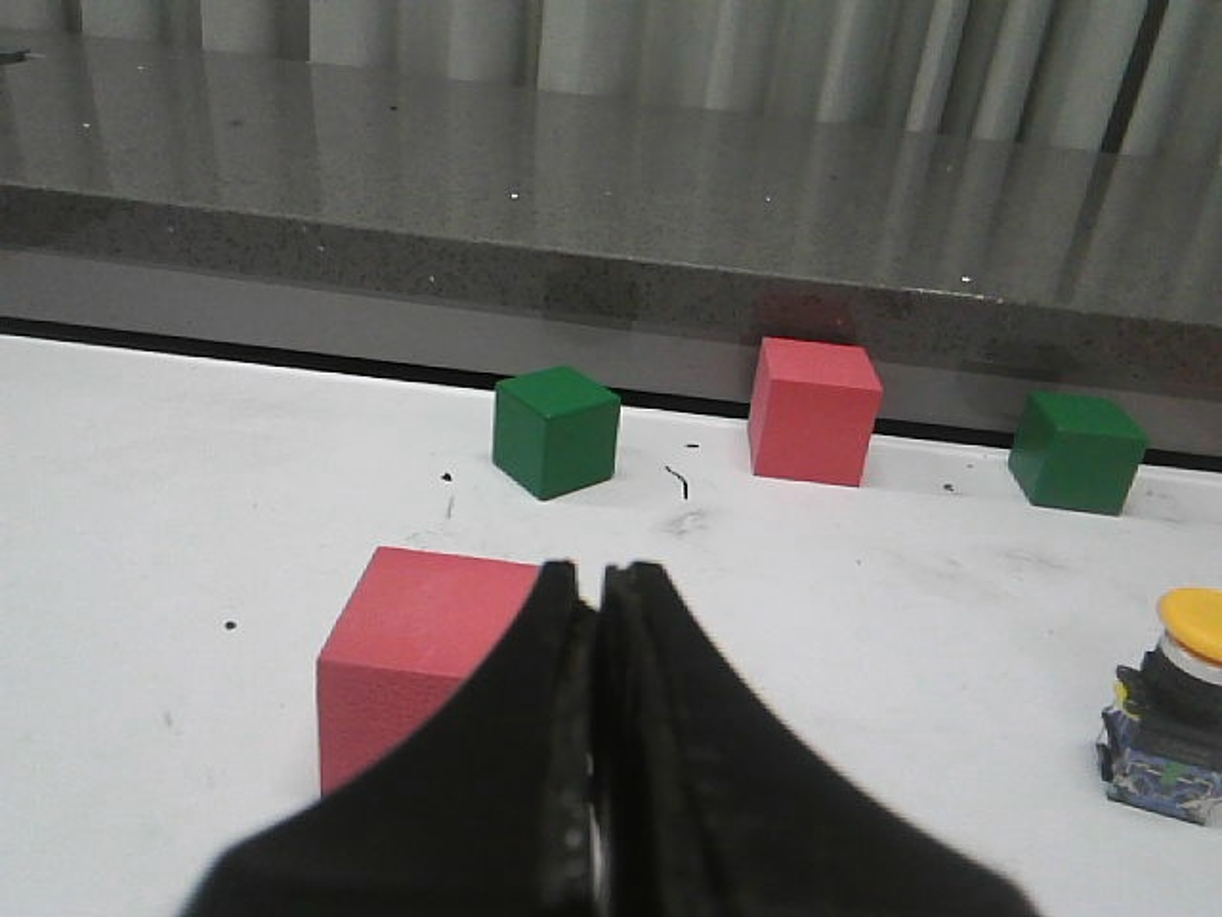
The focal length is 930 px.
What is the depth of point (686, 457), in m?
0.531
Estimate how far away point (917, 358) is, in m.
0.558
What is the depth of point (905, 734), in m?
0.356
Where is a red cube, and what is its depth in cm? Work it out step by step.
Location: (816, 396)
Opposite edges: (807, 480), (822, 342)
Apparent size = √((822 - 807)² + (480 - 342)²) = 139 px
Actual size ≈ 8.1 cm
Depth = focal length × actual size / apparent size = 930 × 8.1 / 139 = 54.2 cm
